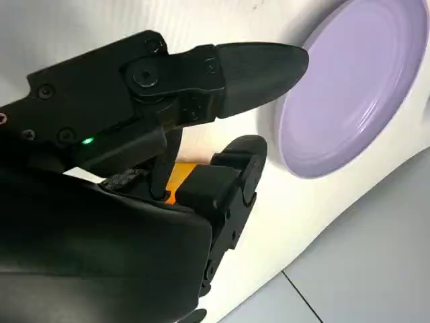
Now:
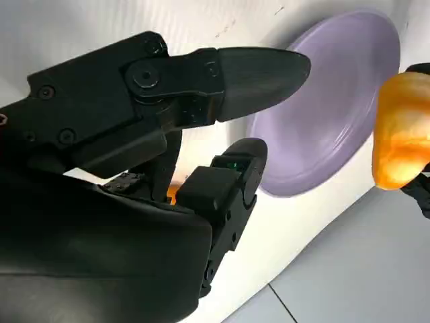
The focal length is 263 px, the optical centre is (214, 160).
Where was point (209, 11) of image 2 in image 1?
out of view
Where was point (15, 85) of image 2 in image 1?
[59, 52]
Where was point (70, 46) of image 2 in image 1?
[113, 14]
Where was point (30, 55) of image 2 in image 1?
[75, 22]
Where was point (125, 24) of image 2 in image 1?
out of view
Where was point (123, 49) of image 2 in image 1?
on the gripper
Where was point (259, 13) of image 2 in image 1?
out of view
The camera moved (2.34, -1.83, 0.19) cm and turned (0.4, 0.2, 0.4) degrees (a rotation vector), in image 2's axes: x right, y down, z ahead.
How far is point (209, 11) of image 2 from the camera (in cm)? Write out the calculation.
Same point in image 1: out of view, so can't triangulate
Depth ≈ 17.8 cm
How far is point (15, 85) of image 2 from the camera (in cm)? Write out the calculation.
Same point in image 1: (59, 52)
Lens distortion: small
Corrected for the turn = (59, 52) rotated by (-0.4, -0.2, -0.4) degrees = (57, 55)
Parallax in x = 57 - 15 = 42 px
Pixels from centre = 57 - 214 = -157 px
Depth = (focal length * move right - pixels from centre * move ahead) / parallax = (263 * 2.34 - (-157) * 0.19) / 42 = (615.42 - (-29.83)) / 42 = 645.25 / 42 = 15.4 cm
